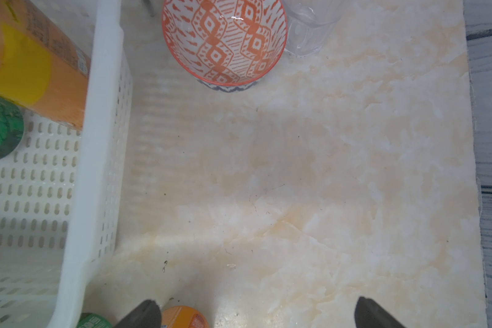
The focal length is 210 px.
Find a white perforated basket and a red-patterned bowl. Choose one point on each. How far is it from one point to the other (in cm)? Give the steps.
White perforated basket: pixel (45, 195), depth: about 21.1 cm
Red-patterned bowl: pixel (224, 28), depth: about 23.3 cm
Difference in the image plane: about 25.1 cm
Depth difference = 23.3 - 21.1 = 2.2 cm
Distance = sqrt(difference in the image plane^2 + depth difference^2) = sqrt(25.1^2 + 2.2^2) = 25.2 cm
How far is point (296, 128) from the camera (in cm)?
24.7
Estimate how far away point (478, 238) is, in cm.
25.9
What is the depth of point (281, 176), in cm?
24.0
